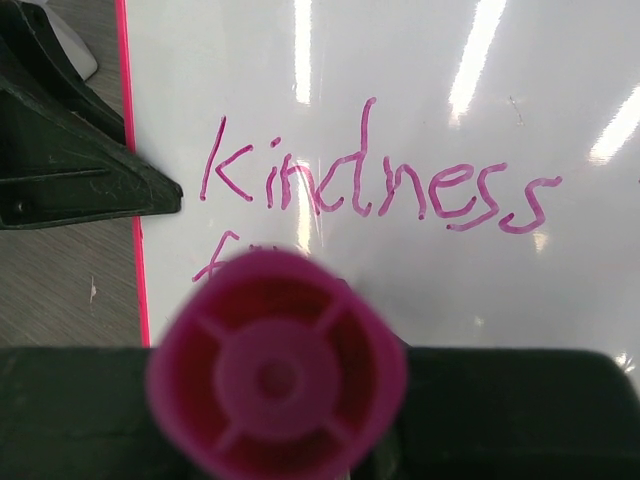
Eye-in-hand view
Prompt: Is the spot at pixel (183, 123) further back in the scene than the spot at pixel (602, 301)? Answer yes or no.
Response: Yes

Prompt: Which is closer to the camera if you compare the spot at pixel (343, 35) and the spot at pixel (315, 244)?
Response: That's the spot at pixel (343, 35).

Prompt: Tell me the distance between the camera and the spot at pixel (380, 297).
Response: About 6.6 inches from the camera.

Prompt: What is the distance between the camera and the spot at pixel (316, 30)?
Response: Somewhere near 6.0 inches.

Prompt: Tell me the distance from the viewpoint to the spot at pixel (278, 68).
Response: About 6.4 inches.

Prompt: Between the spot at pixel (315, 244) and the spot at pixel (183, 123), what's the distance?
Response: Estimated: 3.4 inches.

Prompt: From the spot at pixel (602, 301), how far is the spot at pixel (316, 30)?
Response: Looks like 5.7 inches.

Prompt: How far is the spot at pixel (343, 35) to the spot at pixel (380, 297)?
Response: I'd say 4.2 inches.

